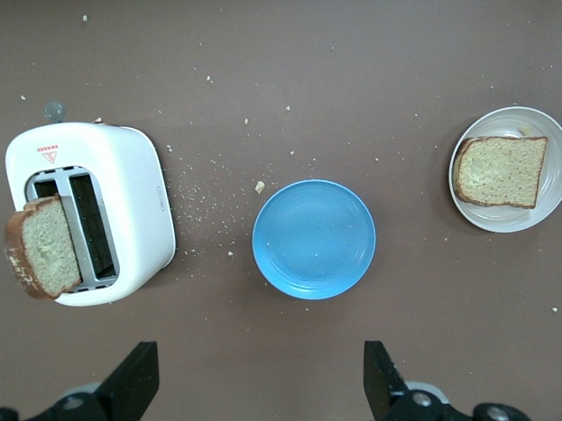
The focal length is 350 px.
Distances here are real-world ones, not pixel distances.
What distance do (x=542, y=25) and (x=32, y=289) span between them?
772mm

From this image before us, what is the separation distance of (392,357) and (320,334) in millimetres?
139

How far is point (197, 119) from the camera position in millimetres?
550

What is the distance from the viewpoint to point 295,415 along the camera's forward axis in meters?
0.634

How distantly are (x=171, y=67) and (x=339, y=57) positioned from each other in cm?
25.8

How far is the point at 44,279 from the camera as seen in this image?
0.366 meters

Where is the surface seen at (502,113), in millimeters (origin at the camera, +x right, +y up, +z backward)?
(348, 153, -544)

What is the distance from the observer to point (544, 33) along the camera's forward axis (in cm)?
53.6

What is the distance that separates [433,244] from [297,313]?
0.260m

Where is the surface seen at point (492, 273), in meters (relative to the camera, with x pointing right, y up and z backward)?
(0.367, -0.109, -0.595)

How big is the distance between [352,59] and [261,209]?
27.4 centimetres

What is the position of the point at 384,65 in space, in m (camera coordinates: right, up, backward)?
(0.161, 0.225, -0.541)

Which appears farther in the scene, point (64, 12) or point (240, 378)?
point (240, 378)

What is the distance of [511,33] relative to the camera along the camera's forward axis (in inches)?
21.09

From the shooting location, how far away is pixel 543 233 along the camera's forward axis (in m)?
0.585

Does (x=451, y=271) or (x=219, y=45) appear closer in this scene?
(x=219, y=45)

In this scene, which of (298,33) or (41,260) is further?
(298,33)

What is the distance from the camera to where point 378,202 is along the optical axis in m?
0.574

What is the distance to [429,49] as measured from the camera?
538 millimetres

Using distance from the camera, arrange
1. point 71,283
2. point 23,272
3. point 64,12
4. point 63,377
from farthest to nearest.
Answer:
point 63,377 → point 64,12 → point 71,283 → point 23,272

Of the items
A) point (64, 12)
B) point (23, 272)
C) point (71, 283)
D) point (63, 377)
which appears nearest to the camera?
point (23, 272)

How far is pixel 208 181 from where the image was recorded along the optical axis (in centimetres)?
56.6

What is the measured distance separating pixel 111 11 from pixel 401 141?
48.6cm
